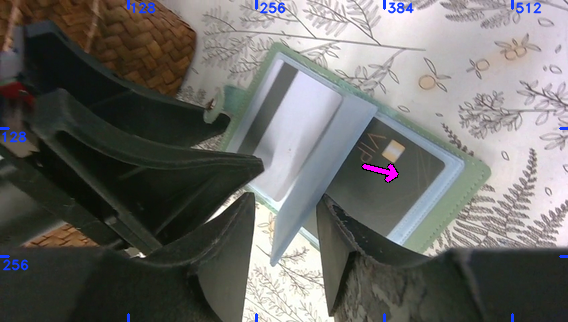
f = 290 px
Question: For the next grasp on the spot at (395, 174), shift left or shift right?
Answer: right

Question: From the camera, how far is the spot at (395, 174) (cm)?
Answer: 17.3 centimetres

